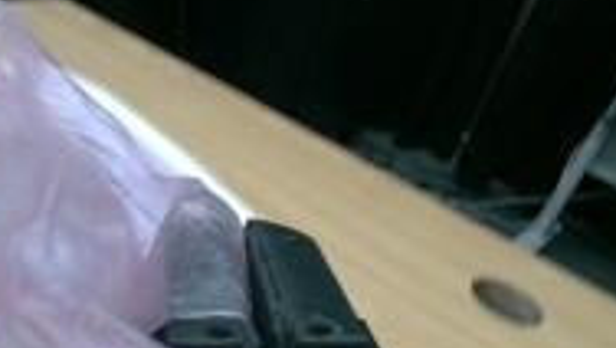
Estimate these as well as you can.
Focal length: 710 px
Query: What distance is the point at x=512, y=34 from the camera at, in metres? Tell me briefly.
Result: The point at x=512, y=34 has a depth from the camera of 2.251m.
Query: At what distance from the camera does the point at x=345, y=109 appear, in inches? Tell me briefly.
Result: The range from the camera to the point at x=345, y=109 is 86.6in.
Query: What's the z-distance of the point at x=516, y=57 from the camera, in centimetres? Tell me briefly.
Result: In this image, the depth of the point at x=516, y=57 is roughly 224.0cm.
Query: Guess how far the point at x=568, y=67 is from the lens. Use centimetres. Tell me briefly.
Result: From where the picture was taken, the point at x=568, y=67 is about 220.1cm away.
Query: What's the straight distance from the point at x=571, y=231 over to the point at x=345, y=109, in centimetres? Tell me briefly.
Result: Measured in 3D, the distance from the point at x=571, y=231 to the point at x=345, y=109 is 76.0cm.
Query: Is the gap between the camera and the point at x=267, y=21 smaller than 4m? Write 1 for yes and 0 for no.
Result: 1
